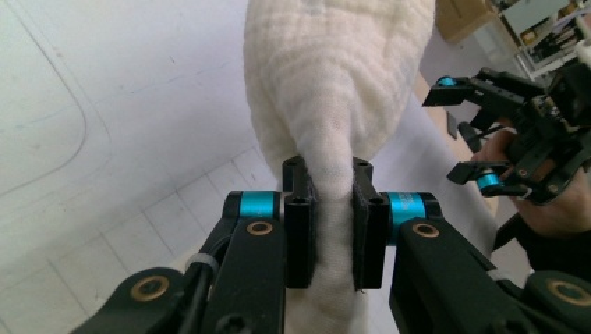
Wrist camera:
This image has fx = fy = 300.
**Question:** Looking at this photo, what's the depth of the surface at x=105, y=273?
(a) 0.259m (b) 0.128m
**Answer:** (b) 0.128m

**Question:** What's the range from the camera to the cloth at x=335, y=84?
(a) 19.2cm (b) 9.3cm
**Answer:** (b) 9.3cm

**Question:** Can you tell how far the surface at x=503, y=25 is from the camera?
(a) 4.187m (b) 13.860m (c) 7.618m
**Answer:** (a) 4.187m

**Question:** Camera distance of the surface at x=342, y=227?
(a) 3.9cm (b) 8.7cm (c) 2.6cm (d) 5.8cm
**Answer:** (b) 8.7cm

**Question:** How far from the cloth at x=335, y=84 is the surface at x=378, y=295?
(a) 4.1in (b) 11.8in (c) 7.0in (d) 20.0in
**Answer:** (c) 7.0in

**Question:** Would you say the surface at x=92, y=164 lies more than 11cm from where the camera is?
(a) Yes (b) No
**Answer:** (a) Yes

